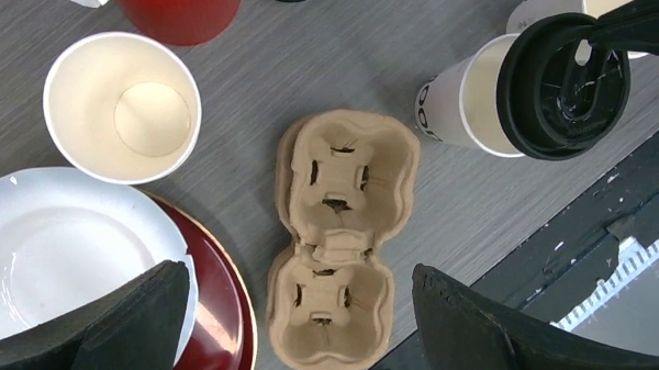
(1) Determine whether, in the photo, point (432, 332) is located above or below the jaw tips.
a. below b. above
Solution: a
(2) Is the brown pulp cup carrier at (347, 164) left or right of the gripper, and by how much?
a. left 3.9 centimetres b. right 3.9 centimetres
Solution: b
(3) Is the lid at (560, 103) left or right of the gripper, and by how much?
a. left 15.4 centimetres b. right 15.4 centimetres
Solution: b
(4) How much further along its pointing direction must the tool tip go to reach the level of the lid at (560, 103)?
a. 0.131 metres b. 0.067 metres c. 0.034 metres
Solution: a
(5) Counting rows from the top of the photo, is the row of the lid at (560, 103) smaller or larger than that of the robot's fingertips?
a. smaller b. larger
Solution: a
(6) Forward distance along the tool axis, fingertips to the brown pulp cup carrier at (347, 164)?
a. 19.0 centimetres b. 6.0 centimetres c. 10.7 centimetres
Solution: a
